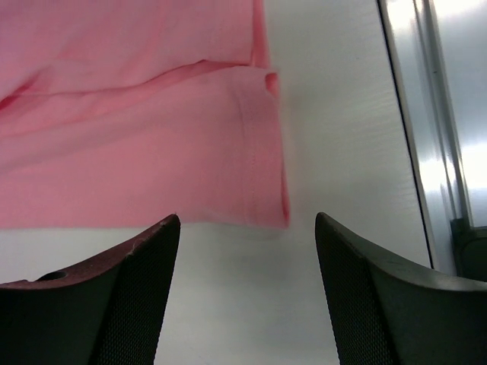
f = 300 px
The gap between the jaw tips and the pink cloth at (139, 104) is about 0.112 m.
